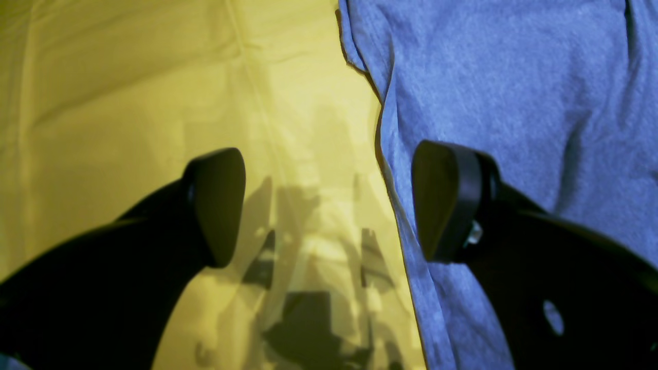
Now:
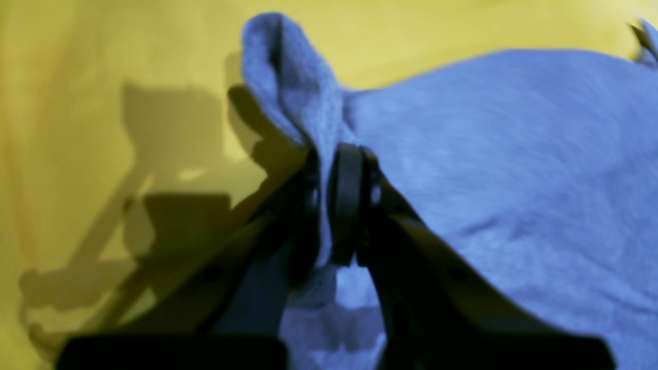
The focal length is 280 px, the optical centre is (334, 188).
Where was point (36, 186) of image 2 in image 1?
[240, 28]
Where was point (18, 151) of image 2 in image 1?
[234, 17]
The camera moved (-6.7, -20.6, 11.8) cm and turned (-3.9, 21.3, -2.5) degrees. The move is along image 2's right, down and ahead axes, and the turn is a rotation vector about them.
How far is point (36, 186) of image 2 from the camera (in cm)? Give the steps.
Match in image 1: (240, 28)
Lens distortion: too large to triangulate
Depth by eye ~ 12.4 cm
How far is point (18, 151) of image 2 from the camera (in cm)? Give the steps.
Match in image 1: (234, 17)
Lens distortion: too large to triangulate
Depth by eye ~ 12.4 cm
